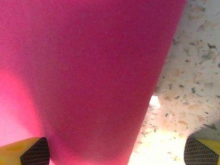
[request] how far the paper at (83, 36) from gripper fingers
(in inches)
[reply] 2.0 inches
